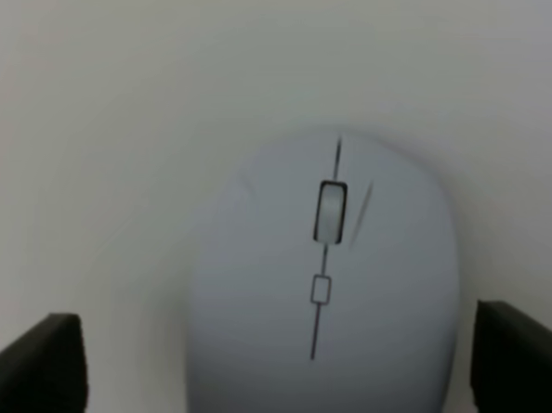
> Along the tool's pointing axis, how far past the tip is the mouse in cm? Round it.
2 cm.
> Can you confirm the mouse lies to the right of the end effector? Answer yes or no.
Yes.
